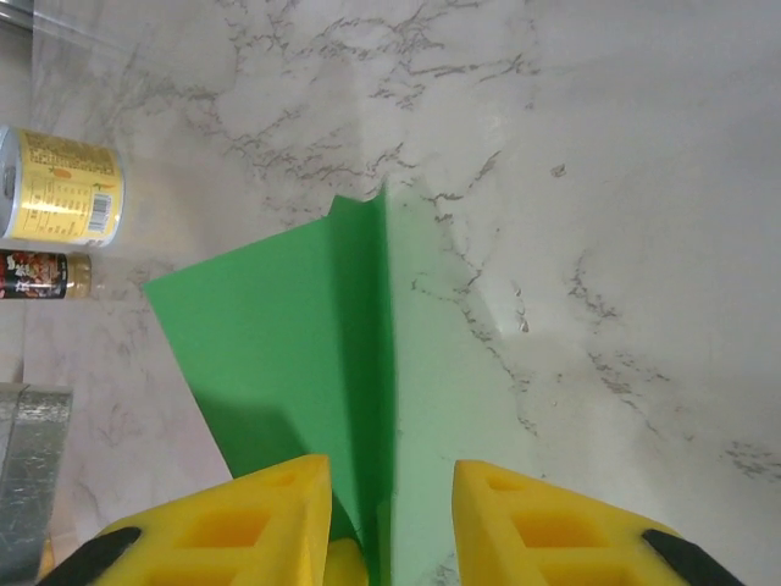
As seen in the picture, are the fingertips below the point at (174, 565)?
No.
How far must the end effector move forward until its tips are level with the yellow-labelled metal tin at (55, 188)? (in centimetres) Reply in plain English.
The approach-axis offset between the TCP and the yellow-labelled metal tin at (55, 188) is 23.6 cm.
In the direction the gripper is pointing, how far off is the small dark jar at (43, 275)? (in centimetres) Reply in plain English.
The fingertips would draw even with the small dark jar at (43, 275) after a forward move of 25.6 cm.
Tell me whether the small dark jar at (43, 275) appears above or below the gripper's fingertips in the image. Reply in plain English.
In the image, the small dark jar at (43, 275) is above the gripper's fingertips.
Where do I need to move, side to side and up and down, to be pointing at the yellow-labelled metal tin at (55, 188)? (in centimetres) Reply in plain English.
To center the yellow-labelled metal tin at (55, 188) on the tool axis, the gripper moves 21.9 cm to the left and 0.7 cm up.
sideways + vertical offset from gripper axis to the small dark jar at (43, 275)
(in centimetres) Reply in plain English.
To center the small dark jar at (43, 275) on the tool axis, the gripper moves 26.2 cm to the left and 6.1 cm down.
